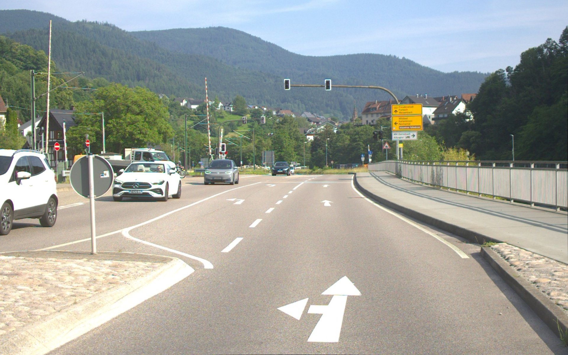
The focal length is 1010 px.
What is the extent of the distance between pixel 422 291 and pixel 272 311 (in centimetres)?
237

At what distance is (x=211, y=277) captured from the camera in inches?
505

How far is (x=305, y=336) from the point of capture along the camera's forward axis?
8.69m

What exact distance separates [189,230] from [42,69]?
168ft

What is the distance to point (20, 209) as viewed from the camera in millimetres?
19429

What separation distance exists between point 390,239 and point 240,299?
8.59 m

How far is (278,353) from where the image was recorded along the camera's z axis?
791 cm

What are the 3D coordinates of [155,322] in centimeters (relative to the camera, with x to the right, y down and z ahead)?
(-115, 135, 924)

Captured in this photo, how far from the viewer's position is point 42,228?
67.5ft

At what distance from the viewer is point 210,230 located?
2066 centimetres

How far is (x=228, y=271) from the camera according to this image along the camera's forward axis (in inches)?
532

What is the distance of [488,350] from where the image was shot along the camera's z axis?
8177mm

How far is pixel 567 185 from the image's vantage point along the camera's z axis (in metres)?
24.0

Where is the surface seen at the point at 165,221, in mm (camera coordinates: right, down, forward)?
(-2716, 1091, 23653)

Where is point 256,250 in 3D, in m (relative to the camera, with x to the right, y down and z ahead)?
(-0.42, 1.24, 16.50)

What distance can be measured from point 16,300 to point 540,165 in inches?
765

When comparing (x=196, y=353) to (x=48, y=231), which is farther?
(x=48, y=231)

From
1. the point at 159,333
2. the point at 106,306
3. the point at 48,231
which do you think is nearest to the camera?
the point at 159,333

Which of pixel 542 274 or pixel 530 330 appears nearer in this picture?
pixel 530 330

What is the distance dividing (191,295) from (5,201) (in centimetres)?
923

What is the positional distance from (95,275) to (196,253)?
4.60 metres

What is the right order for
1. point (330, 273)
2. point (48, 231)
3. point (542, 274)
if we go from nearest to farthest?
point (542, 274) < point (330, 273) < point (48, 231)

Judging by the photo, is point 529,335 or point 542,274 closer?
point 529,335
